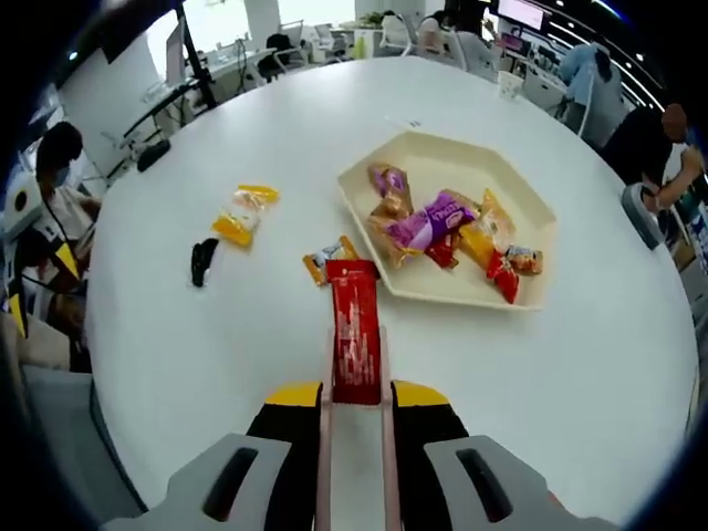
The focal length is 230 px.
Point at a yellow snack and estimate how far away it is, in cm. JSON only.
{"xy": [343, 249], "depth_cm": 18.5}
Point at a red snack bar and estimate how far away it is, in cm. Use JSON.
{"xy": [352, 277], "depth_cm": 15.0}
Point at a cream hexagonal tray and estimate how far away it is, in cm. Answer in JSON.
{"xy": [438, 163], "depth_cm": 23.7}
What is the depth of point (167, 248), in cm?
20.7
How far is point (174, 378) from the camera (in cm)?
14.3
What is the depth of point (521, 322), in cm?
15.9
